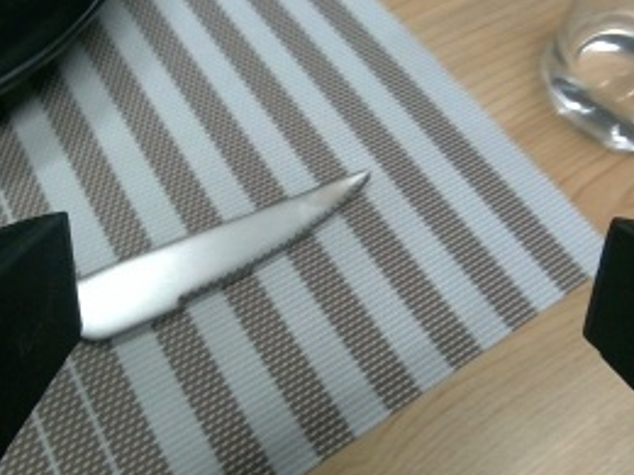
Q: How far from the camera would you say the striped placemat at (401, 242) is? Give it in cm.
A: 17.1cm
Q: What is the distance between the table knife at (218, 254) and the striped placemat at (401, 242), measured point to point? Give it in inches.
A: 2.3in
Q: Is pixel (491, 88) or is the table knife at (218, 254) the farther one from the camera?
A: pixel (491, 88)
